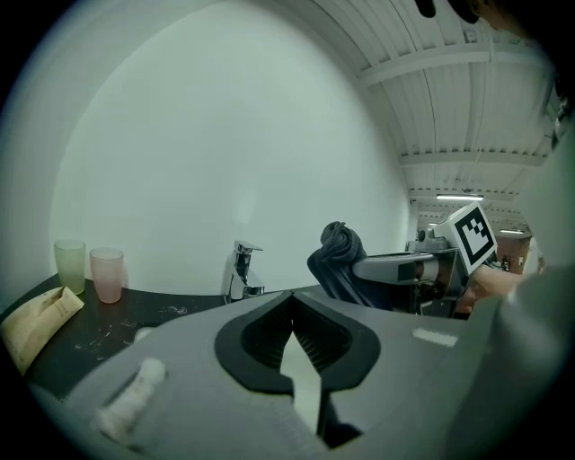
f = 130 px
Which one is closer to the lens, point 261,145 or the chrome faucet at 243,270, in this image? The chrome faucet at 243,270
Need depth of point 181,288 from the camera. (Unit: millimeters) 285 mm
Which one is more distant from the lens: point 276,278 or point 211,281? Point 276,278
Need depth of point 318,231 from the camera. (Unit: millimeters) 602 mm
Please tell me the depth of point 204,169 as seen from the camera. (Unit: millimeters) 308 mm
